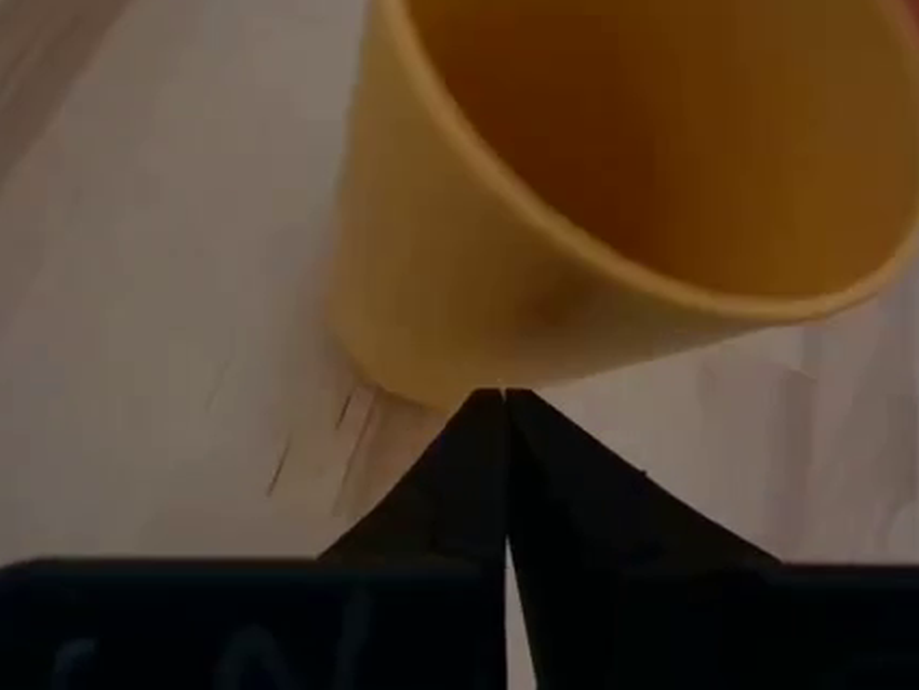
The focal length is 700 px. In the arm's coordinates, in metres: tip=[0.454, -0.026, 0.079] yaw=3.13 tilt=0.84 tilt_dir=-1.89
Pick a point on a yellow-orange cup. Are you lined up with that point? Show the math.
Yellow-orange cup: pixel (641, 182)
Spot straight below the gripper: (389, 512)
Gap right in the picture ≈ 0.037 m
Gap up in the picture ≈ 0.061 m
Picture right, in the arm's axes = (cos(yaw), sin(yaw)) = (cos(3.13), sin(3.13)) = (-1.000, 0.012)
Picture up, in the arm's axes = (-sin(yaw), cos(yaw)) = (-0.012, -1.000)
Move = gap right * picture right + gap up * picture up = 0.037 * (-1.000, 0.012) + 0.061 * (-0.012, -1.000) = (-0.038, -0.061) m
Target = tip + move = (0.454, -0.026) + (-0.038, -0.061) = (0.416, -0.087) m
Distance to move = sqrt((-0.038)^2 + (-0.061)^2) = 0.072 m
Lined up (within 0.02 m)? 0.072 >= 0.02, so no
